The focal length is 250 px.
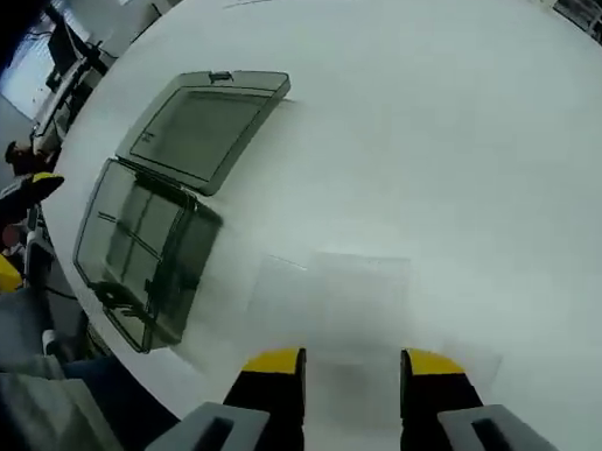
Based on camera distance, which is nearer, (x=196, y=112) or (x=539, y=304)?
(x=539, y=304)

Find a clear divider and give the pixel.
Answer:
(361, 296)

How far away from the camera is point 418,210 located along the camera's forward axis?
0.503ft

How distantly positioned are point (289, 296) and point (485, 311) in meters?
0.136

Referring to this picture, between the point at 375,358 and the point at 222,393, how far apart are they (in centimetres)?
12.2

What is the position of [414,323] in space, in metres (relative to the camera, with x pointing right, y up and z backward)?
(0.071, -0.063, -0.135)

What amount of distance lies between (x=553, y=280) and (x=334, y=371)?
184mm

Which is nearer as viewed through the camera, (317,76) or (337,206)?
(337,206)

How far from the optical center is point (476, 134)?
0.157 metres

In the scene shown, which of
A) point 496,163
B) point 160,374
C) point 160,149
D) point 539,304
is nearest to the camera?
point 539,304

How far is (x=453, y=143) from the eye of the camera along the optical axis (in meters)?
0.159

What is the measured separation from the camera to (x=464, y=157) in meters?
0.154

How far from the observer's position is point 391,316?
140mm

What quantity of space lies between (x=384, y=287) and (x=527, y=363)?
0.135 metres

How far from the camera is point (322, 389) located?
137 mm

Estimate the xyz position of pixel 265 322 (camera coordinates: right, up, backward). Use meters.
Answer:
(-0.026, -0.066, -0.159)

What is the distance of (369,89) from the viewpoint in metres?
0.191

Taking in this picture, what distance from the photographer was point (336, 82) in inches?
7.94
